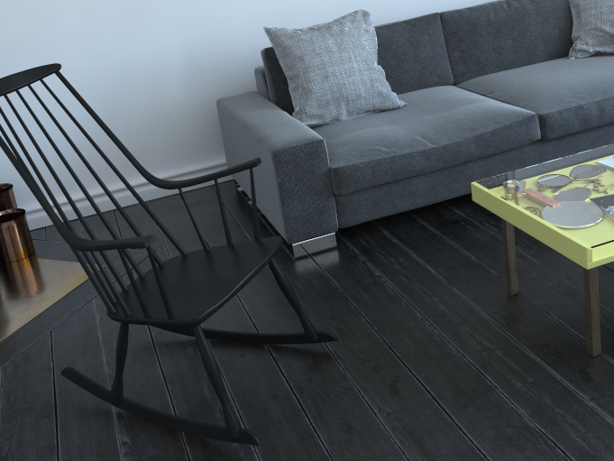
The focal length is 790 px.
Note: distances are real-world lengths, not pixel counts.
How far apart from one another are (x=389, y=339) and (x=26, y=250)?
6.22 ft

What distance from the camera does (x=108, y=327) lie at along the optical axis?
2.97 meters

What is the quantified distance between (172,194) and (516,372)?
7.53 ft

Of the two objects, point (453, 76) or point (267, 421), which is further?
point (453, 76)

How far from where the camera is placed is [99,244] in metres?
2.16

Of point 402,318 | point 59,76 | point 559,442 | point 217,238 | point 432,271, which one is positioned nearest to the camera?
point 559,442

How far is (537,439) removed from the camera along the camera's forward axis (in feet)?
6.93

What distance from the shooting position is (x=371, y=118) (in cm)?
356

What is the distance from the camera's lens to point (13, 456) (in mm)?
2363

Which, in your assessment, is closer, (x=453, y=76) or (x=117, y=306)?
(x=117, y=306)

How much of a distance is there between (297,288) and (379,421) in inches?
33.8

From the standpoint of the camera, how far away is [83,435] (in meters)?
2.40

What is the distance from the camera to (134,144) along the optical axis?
403 cm

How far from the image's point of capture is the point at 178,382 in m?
2.58

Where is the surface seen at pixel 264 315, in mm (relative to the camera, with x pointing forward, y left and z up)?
(2887, 152, -298)

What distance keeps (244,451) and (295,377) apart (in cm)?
34

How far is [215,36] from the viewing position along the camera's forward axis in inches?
156

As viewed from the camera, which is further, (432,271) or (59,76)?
(432,271)

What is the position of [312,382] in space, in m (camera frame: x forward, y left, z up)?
(2.48, -0.02, -0.46)

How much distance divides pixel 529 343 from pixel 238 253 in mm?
935

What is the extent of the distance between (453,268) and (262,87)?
1.42m

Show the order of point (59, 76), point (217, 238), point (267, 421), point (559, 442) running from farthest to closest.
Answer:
1. point (217, 238)
2. point (59, 76)
3. point (267, 421)
4. point (559, 442)

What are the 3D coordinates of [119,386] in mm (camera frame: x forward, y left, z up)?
(2450, 564, -464)
